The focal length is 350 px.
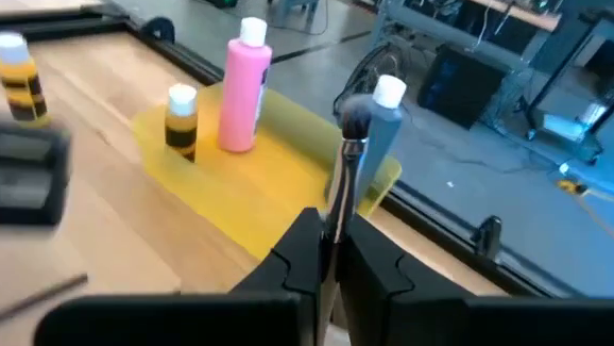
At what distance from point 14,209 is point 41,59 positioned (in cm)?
46.9

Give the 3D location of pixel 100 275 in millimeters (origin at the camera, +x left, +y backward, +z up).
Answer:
(176, -289, -87)

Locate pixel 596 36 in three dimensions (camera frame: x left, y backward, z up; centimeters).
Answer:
(-207.9, -248.9, 97.7)

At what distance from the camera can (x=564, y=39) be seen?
2.672 metres

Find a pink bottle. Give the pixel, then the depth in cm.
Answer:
[244, 82], 38.7 cm

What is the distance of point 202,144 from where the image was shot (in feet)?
1.467

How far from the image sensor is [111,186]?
35.9 cm

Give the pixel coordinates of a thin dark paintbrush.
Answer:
(342, 167)

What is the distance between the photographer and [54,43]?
1.767 feet

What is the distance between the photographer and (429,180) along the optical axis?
2047 mm

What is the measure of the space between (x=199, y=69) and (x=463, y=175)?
78.85 inches

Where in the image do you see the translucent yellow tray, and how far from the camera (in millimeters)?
(279, 190), 422 millimeters

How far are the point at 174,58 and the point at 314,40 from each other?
2966 mm

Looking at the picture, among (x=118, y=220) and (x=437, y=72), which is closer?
(x=118, y=220)

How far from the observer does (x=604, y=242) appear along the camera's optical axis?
203.2 cm

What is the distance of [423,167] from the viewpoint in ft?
6.980

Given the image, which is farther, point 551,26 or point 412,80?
point 412,80

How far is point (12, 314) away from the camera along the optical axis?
9.84 inches

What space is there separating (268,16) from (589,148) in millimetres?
3092

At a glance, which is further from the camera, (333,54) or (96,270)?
(333,54)
